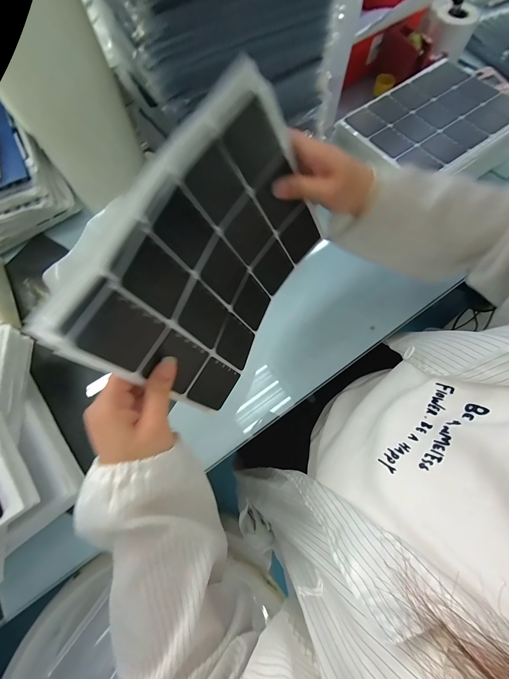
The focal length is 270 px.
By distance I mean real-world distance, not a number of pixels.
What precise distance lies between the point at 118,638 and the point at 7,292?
0.485 metres

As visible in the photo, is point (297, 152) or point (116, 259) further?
point (297, 152)

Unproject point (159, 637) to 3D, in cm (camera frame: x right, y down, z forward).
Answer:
(-7.4, 23.2, 21.3)

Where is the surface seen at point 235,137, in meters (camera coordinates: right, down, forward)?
(-0.017, -0.180, 0.245)

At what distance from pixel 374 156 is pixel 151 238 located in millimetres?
406

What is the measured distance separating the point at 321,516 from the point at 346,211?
304 mm

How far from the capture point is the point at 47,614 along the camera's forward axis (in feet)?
1.707

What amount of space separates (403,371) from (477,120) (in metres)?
0.458

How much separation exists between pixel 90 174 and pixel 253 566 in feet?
2.283

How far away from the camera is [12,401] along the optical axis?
0.326m

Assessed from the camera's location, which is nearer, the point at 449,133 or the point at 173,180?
the point at 173,180

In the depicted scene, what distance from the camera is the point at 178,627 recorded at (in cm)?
21.6

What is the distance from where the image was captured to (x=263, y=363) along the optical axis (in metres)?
0.479

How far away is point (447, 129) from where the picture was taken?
44.2 cm

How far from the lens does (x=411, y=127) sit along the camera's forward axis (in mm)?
447

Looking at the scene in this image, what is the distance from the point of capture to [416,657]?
0.430 ft

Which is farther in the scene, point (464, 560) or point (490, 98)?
point (490, 98)

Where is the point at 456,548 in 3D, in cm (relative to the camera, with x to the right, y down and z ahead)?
(11.8, 12.2, 16.0)

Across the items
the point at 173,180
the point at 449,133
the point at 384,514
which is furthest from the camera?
the point at 449,133

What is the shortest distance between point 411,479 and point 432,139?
507 mm

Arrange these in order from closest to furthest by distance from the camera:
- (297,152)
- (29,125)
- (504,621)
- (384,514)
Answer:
(504,621) → (384,514) → (297,152) → (29,125)

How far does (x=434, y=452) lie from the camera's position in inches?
8.51

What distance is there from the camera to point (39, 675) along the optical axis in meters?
0.480
